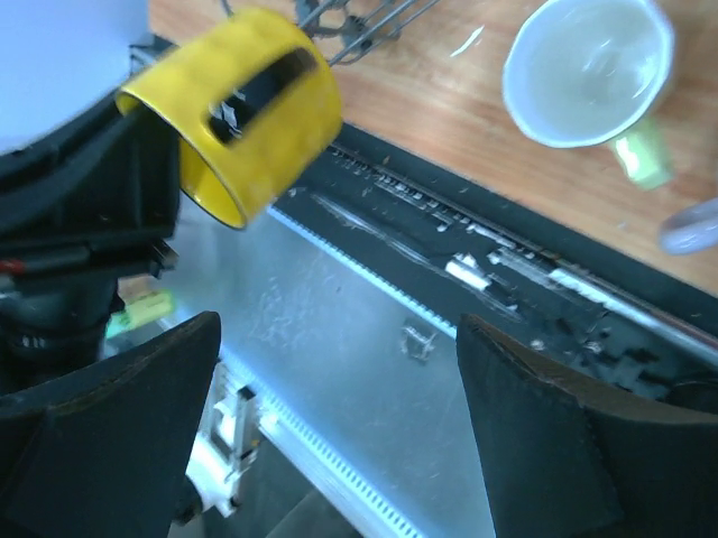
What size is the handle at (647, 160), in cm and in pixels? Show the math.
Actual size ≈ 3.7 cm
Opposite edges: (629, 129), (661, 185)
Size in pixels = √((661 − 629)² + (185 − 129)²) = 64 px
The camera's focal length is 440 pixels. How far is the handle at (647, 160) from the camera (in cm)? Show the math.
Distance from the camera = focal length × actual size ÷ size in pixels = 440 × 3.7 ÷ 64 = 25.4 cm
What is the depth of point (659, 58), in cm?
21.4
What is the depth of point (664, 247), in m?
0.271
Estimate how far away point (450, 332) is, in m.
0.485
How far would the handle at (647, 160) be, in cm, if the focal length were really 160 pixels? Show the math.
Distance from the camera = focal length × actual size ÷ size in pixels = 160 × 3.7 ÷ 64 = 9.2 cm
